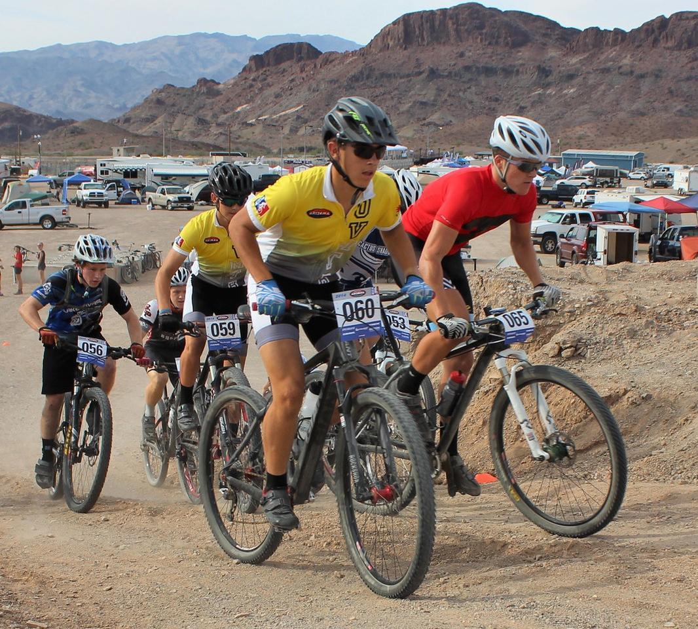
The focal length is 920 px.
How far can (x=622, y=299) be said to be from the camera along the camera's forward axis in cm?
1041

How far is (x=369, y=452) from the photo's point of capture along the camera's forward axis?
4.45 metres

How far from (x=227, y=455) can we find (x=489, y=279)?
7042mm

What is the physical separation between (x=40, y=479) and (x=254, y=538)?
3.31 m

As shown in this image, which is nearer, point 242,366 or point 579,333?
point 242,366

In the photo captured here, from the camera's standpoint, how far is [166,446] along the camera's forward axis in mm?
7809

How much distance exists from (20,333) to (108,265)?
1287 cm

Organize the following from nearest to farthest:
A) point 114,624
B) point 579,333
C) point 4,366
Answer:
point 114,624
point 579,333
point 4,366

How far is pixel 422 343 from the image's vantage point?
541 cm

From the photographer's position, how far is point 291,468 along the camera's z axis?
16.4 ft

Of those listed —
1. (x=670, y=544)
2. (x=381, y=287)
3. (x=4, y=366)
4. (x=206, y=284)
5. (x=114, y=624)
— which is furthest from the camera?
(x=381, y=287)

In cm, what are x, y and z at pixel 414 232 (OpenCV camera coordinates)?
(44, -55, 617)

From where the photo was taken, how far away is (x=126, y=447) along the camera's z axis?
10.0 m

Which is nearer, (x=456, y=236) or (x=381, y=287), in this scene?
(x=456, y=236)

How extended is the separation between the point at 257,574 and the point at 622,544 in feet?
6.38

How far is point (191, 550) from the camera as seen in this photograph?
219 inches

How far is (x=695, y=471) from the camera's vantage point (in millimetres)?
6438

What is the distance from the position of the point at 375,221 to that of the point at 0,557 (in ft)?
10.1

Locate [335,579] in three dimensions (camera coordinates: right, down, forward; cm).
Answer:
(-7, 137, 474)

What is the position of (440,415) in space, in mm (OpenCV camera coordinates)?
(544, 603, 5477)

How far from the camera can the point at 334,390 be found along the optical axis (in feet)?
15.2

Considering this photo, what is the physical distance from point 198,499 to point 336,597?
9.18 ft

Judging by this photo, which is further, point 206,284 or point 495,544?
point 206,284
